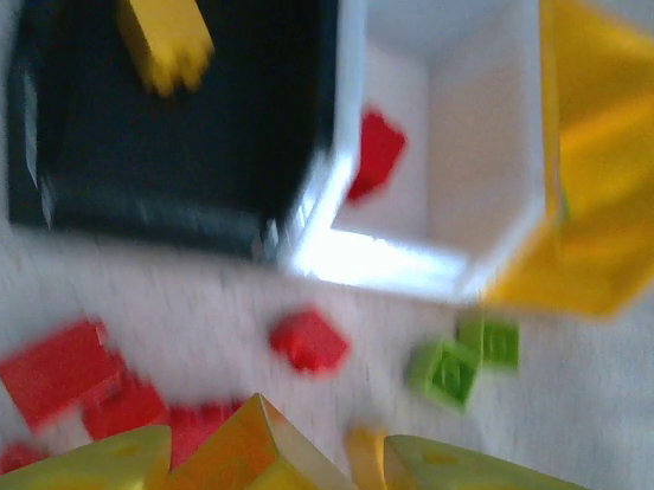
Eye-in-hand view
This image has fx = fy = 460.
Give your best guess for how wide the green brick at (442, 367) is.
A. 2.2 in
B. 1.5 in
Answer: B
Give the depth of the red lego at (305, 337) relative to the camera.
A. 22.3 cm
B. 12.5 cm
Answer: A
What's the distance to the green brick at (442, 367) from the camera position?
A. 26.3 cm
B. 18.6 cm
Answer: A
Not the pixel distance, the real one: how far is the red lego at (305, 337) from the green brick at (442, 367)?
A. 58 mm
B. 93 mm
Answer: B
